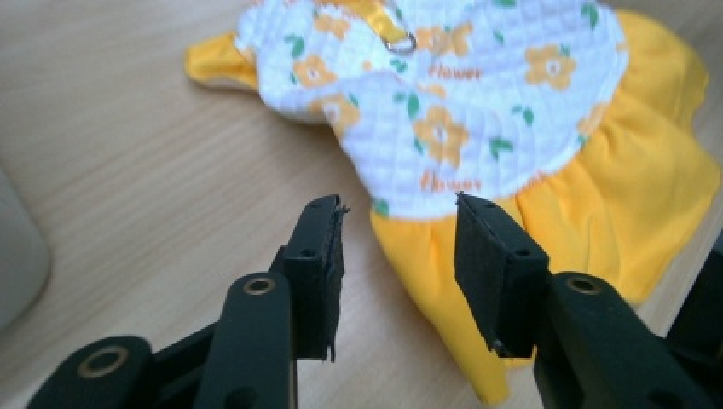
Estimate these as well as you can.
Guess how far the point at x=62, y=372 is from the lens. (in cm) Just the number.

5.3

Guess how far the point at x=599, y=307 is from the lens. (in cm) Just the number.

6.1

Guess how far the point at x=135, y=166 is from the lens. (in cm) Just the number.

20.1

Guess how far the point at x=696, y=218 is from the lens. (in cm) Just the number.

18.7

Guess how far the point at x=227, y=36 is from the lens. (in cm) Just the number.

24.8

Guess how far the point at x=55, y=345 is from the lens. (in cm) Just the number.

15.2

